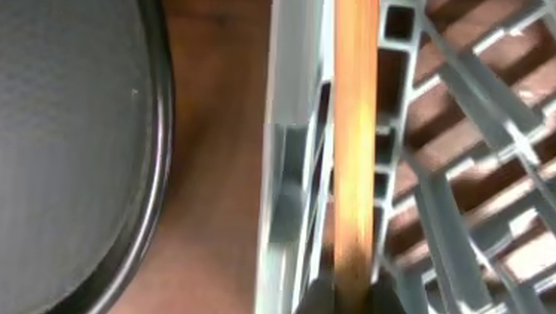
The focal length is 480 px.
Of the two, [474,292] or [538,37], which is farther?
[538,37]

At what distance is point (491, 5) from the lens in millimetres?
176

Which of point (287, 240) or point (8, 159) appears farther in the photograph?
point (8, 159)

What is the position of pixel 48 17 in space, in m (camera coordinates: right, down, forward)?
(-0.091, -0.056, 0.205)

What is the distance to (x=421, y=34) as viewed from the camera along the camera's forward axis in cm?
17.6

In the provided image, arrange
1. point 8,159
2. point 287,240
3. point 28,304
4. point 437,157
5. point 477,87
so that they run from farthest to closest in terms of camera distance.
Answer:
point 28,304, point 8,159, point 437,157, point 477,87, point 287,240

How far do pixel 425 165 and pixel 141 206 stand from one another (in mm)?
125

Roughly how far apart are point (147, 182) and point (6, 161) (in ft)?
0.227

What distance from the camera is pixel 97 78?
0.213 m

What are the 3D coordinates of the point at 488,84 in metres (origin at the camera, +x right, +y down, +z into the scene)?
(0.065, -0.022, 0.141)

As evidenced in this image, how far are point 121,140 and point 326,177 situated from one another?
0.303 feet

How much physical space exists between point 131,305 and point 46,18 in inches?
5.84

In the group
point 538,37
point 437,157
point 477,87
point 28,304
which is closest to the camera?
point 477,87

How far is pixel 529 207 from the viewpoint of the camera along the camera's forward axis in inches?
7.68

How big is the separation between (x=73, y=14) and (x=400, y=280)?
181mm

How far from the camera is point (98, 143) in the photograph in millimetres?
226

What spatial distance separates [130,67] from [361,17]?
0.499ft

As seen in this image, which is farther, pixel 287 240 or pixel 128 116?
pixel 128 116

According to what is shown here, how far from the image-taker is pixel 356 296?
3.50 inches

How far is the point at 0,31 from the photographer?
211 mm

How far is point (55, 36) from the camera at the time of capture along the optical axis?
208 millimetres

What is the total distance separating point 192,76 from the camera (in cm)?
21.1

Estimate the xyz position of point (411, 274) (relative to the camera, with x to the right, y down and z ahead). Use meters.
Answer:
(0.064, 0.056, 0.226)
